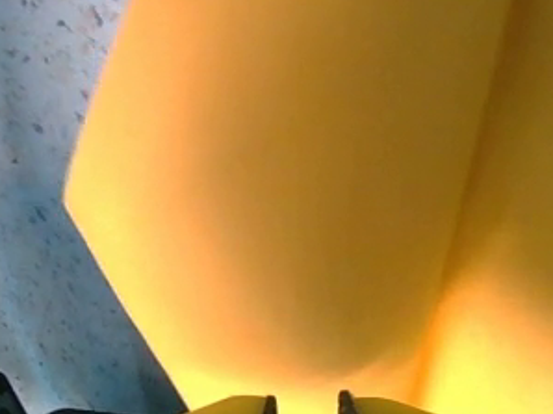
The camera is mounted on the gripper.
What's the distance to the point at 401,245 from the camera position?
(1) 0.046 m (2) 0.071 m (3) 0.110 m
3
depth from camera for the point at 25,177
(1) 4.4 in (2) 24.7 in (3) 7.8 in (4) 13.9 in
3
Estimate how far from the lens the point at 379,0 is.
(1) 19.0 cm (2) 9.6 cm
2
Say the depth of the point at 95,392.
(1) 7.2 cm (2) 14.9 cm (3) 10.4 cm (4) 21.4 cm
4
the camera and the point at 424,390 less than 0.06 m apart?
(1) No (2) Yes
1
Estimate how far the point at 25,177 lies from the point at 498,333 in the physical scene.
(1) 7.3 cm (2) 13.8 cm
2
